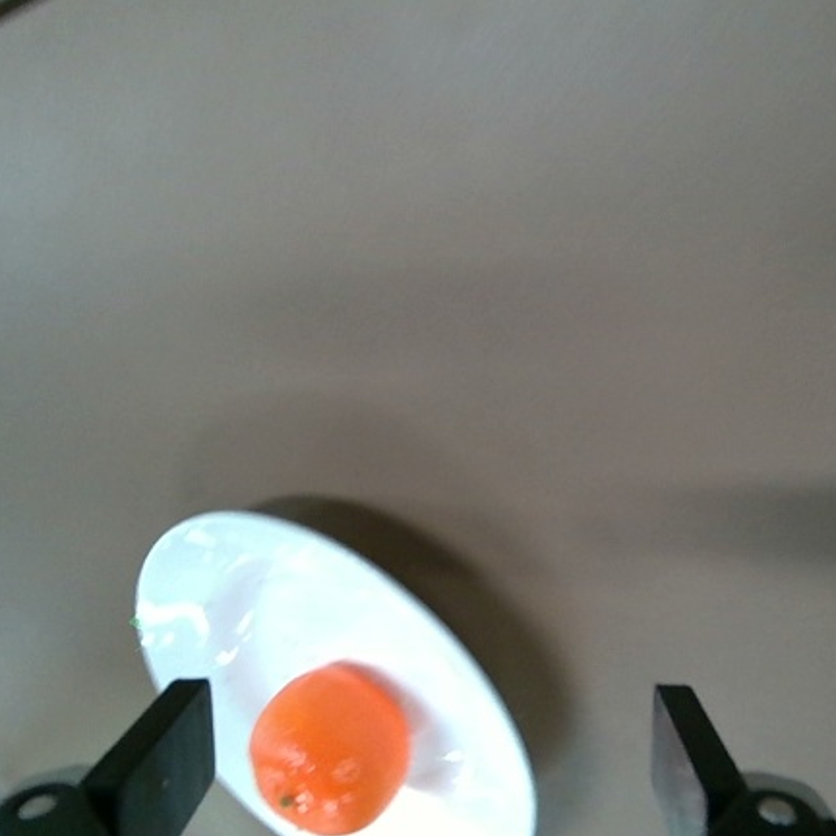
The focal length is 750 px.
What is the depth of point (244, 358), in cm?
31.8
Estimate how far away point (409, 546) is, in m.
0.322
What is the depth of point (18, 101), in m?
0.316
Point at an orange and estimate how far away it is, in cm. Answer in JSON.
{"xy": [331, 747], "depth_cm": 33.1}
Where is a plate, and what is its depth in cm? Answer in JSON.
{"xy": [235, 581], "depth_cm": 35.8}
